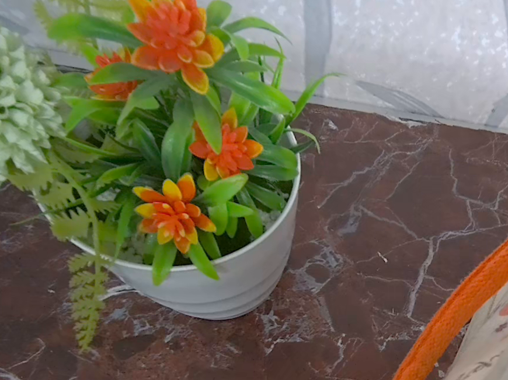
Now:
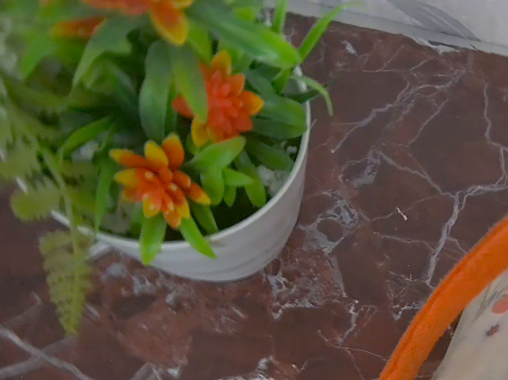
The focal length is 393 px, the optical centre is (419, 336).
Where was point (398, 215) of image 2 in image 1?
[379, 258]
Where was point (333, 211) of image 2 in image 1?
[320, 257]
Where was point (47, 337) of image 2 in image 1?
[49, 379]
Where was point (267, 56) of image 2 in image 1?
[269, 105]
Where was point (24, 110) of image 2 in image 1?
[62, 160]
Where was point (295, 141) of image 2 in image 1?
[287, 186]
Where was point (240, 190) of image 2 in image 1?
[241, 220]
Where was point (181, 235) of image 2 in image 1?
[189, 260]
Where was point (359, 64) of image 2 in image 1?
[340, 137]
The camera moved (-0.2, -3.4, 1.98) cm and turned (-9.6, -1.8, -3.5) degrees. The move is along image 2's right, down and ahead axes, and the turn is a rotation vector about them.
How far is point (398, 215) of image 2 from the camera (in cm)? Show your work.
Match in image 1: (379, 258)
Lens distortion: small, but non-square pixels can throw off triangulation
Estimated depth ≈ 32.1 cm
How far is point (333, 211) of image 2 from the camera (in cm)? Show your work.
Match in image 1: (320, 257)
Lens distortion: small, but non-square pixels can throw off triangulation
Estimated depth ≈ 30.9 cm
